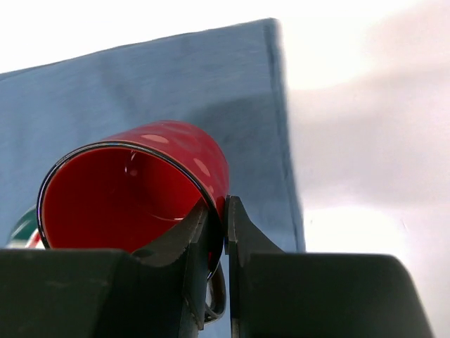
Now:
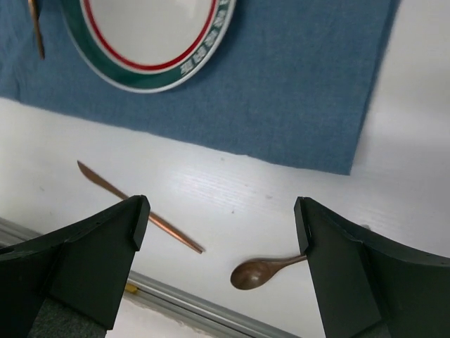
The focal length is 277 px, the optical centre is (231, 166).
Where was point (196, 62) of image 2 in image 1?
out of view
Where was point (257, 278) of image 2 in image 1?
out of view
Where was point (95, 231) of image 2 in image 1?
on the gripper
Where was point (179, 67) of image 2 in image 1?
out of view
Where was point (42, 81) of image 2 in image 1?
out of view
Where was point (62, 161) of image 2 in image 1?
out of view
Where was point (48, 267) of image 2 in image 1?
on the gripper
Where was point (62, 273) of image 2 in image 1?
on the gripper
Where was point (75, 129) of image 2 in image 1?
out of view
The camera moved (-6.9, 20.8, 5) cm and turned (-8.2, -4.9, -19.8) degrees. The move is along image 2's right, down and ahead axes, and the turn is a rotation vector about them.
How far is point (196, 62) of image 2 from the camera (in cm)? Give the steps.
In image 1: out of view, so can't triangulate
Depth ≈ 25.9 cm
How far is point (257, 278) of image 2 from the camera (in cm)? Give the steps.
In image 1: out of view, so can't triangulate
Depth ≈ 31.0 cm
